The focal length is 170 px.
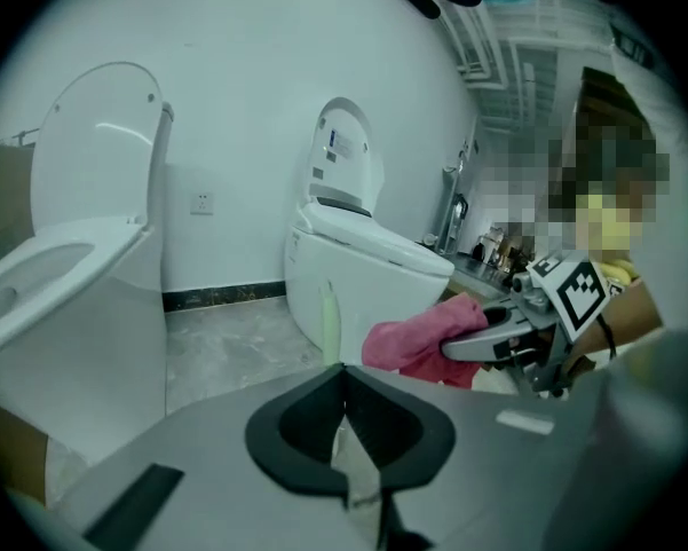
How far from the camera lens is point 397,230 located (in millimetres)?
1352

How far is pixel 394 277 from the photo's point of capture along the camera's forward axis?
0.405m

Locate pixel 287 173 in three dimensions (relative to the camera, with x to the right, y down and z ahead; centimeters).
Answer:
(-23.9, -44.2, 66.8)

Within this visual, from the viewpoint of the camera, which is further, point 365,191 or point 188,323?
point 365,191

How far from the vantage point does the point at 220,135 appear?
43.8cm

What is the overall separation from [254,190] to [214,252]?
11.83 inches

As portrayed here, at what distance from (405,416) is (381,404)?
1.7 centimetres

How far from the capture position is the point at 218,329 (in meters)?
0.569

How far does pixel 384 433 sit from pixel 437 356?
0.521 ft

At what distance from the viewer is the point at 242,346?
0.536 m

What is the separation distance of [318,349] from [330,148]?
32.16 inches

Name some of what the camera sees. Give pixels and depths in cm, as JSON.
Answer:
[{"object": "cloth", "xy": [419, 337], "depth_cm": 18.9}]

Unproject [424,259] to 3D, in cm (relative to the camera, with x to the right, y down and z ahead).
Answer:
(18.9, -3.9, 39.0)

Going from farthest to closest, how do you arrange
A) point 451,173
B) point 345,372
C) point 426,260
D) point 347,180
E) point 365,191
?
1. point 451,173
2. point 365,191
3. point 347,180
4. point 426,260
5. point 345,372

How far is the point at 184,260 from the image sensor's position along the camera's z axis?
1.743ft

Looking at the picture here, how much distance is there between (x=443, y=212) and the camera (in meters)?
1.727

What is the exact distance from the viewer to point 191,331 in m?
0.507

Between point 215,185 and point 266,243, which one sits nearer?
point 215,185
